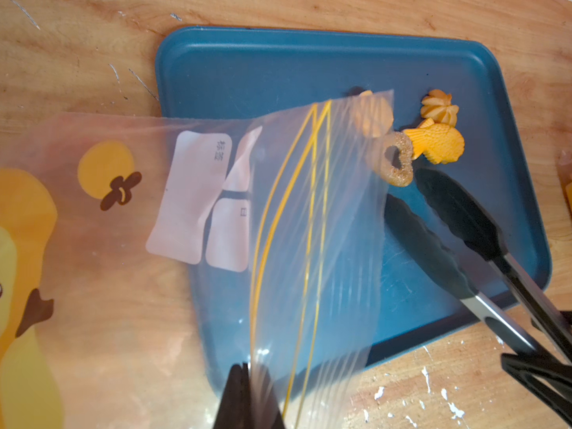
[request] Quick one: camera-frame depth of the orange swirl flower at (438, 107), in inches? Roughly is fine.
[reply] 10 in.
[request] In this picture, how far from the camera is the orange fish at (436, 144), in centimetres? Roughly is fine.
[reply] I'd say 25 cm.
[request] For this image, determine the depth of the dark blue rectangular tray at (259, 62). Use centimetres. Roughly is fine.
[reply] I'd estimate 23 cm.
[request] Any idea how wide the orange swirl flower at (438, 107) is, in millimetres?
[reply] 38 mm
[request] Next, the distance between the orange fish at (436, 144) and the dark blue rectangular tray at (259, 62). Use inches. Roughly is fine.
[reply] It's about 7 in.
